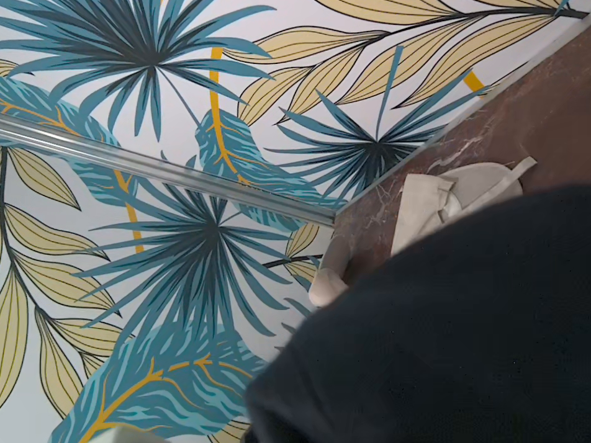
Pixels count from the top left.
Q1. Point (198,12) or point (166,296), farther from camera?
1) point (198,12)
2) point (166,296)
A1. 2) point (166,296)

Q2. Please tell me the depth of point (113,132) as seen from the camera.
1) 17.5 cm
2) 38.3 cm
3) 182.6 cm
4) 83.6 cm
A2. 4) 83.6 cm

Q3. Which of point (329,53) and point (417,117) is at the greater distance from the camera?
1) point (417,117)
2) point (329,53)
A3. 1) point (417,117)

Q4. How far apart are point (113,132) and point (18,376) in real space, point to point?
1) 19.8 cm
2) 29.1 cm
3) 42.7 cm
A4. 3) 42.7 cm

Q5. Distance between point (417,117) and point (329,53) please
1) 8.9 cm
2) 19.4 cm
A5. 2) 19.4 cm

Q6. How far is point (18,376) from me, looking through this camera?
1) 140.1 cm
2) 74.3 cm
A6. 2) 74.3 cm

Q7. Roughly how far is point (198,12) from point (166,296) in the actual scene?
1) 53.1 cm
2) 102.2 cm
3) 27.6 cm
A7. 1) 53.1 cm

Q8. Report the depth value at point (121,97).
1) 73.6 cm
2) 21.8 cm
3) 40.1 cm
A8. 1) 73.6 cm

